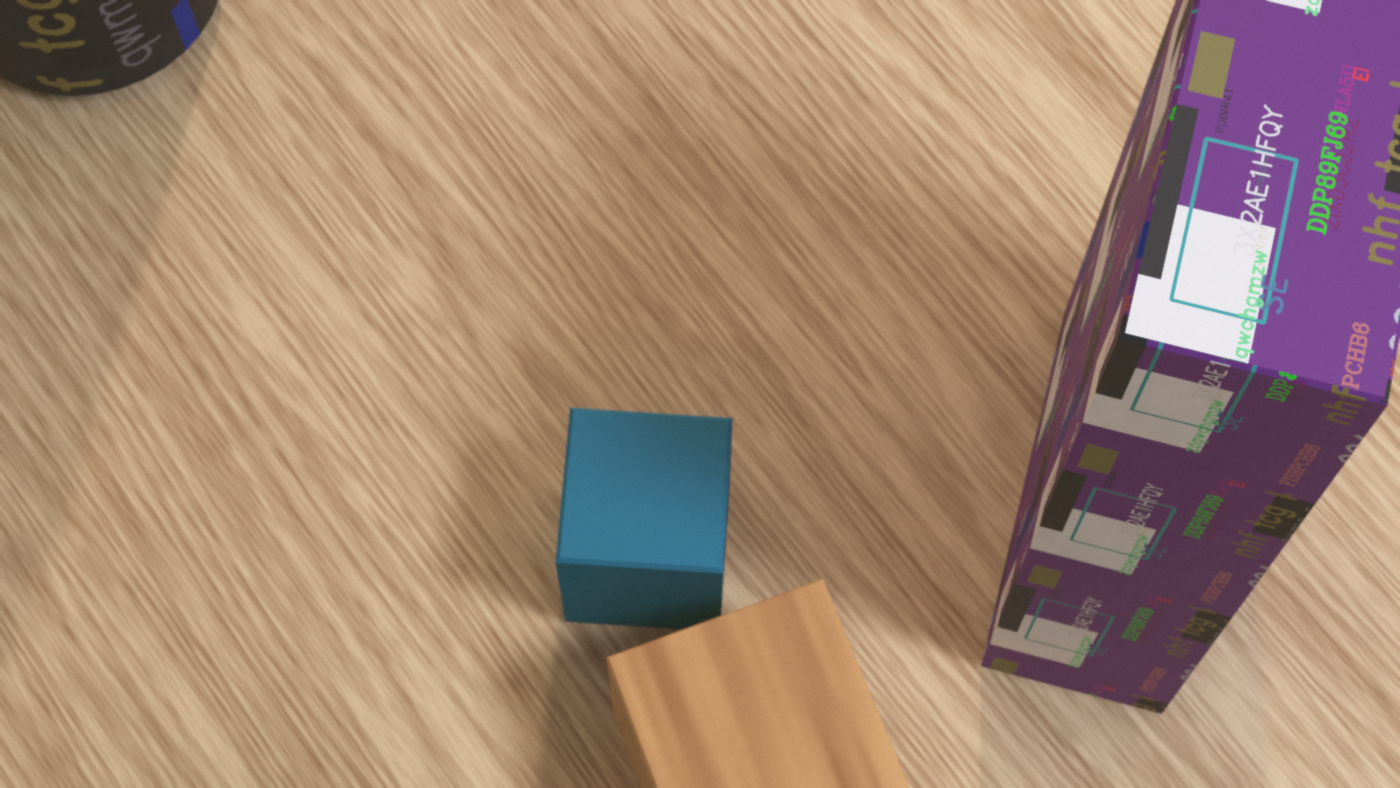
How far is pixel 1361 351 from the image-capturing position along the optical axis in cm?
34.7

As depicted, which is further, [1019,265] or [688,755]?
[1019,265]

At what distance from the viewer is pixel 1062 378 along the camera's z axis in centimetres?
47.9

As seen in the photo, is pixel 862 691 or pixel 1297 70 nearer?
pixel 1297 70

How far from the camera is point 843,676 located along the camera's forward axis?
0.467 metres

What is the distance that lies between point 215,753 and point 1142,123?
237 mm

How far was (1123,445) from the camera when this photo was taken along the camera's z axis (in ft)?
1.260

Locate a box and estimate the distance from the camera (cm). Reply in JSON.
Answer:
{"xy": [1211, 344], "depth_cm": 34.8}

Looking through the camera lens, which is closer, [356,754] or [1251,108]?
[1251,108]

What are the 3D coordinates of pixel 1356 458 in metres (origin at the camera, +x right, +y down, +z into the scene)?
(0.148, 0.015, 0.534)

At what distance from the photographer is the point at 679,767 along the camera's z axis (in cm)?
46.0

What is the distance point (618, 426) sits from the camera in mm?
489

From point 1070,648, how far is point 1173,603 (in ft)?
0.148

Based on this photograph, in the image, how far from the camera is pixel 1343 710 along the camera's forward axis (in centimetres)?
51.2

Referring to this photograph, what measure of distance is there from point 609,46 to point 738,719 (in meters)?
0.186

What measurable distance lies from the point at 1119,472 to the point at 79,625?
243mm

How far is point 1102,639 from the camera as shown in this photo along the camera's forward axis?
0.476 metres

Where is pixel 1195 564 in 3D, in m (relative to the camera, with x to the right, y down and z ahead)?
(0.089, 0.030, 0.424)
